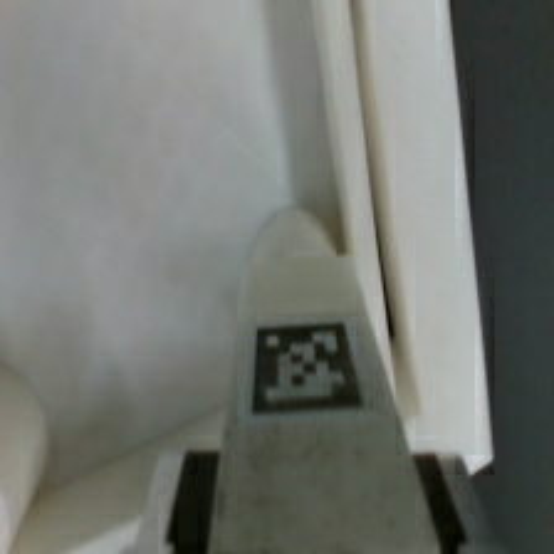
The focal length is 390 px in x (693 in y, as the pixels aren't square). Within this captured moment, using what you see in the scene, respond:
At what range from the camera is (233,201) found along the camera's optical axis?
0.429 feet

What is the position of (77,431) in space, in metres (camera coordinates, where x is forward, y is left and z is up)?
(0.146, 0.076, -0.033)

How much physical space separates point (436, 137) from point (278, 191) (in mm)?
50

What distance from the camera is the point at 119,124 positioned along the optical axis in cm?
12.5

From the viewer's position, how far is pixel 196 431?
14.5cm

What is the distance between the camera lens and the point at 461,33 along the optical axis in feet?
0.405

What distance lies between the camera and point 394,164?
0.340 ft

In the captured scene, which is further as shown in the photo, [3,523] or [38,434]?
[38,434]

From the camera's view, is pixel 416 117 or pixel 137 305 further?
pixel 137 305

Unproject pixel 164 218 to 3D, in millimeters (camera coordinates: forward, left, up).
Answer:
(131, 39, 10)

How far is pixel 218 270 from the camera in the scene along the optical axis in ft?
0.444

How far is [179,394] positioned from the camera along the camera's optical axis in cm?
14.4

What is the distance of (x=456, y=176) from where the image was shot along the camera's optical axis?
0.344ft

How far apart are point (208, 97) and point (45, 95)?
0.051 meters

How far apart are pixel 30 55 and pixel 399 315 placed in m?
0.120

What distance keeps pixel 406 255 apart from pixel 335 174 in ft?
0.102

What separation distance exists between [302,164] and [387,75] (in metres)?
0.037

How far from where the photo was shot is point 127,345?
0.140 m

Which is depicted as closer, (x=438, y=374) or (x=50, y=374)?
(x=438, y=374)

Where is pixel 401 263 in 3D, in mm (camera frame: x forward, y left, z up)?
(109, -34, 1)

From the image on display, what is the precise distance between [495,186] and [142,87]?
0.118 metres

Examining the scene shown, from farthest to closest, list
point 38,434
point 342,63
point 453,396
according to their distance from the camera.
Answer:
point 38,434
point 453,396
point 342,63

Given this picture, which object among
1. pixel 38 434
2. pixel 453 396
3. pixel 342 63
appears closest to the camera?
pixel 342 63
